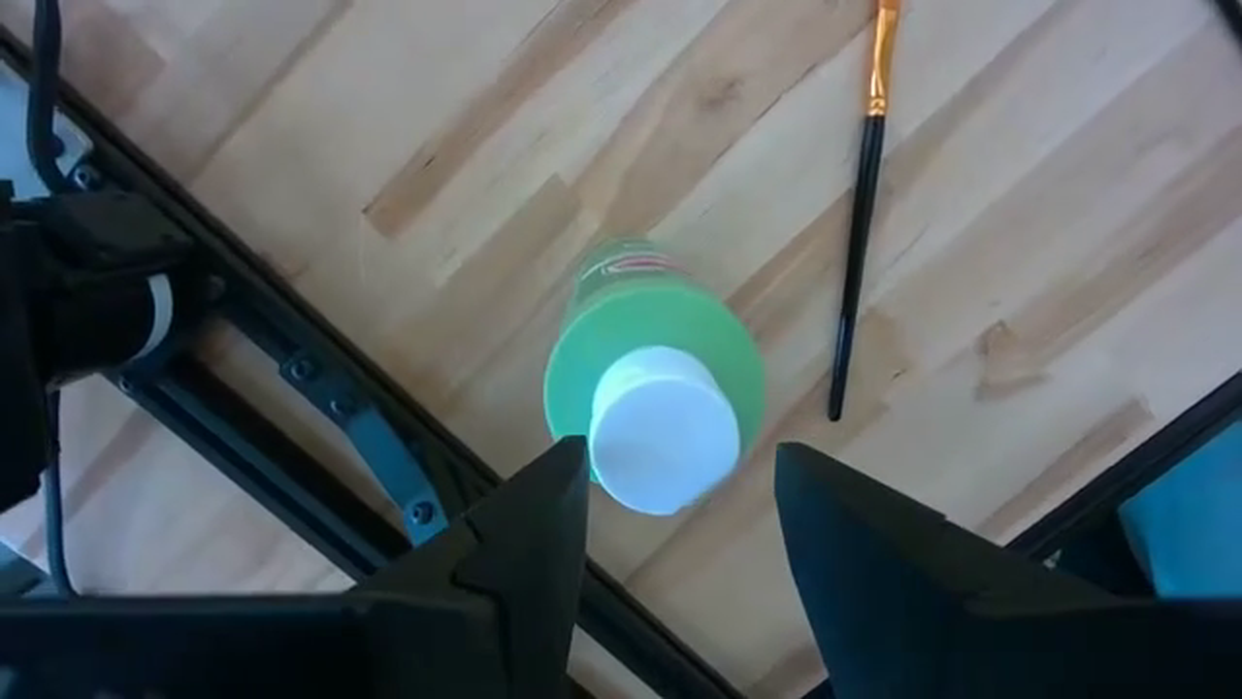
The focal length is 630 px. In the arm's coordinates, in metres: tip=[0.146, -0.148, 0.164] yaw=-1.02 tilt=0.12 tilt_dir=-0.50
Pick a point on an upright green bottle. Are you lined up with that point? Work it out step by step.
Upright green bottle: pixel (651, 379)
Where the gripper would land: (684, 465)
Gap right in the picture ≈ -0.005 m
Gap up in the picture ≈ 0.016 m
Picture right, in the arm's axes = (cos(yaw), sin(yaw)) = (cos(-1.02), sin(-1.02)) = (0.523, -0.852)
Picture up, in the arm's axes = (-sin(yaw), cos(yaw)) = (0.852, 0.523)
Move = gap right × picture right + gap up × picture up = -0.005 × (0.523, -0.852) + 0.016 × (0.852, 0.523) = (0.011, 0.013) m
New position = tip + move = (0.146, -0.148) + (0.011, 0.013) = (0.157, -0.135) m
Distance to move = √(0.011² + 0.013²) = 0.017 m
Lined up (within 0.02 m)? 0.017 < 0.02, so yes
